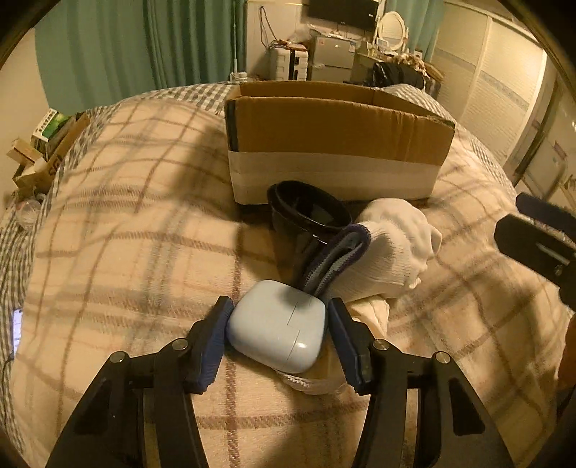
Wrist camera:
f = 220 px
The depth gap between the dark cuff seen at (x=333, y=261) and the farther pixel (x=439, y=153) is 56 mm.
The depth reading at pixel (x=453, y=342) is 102 mm.
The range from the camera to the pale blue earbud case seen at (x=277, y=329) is 93 mm.
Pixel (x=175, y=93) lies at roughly 304 mm from the camera.
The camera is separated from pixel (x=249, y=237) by 157 mm.
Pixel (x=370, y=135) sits 147 mm from the camera.
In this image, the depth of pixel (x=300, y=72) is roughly 1449 mm.
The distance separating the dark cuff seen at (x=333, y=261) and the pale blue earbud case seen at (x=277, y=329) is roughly 43 mm.
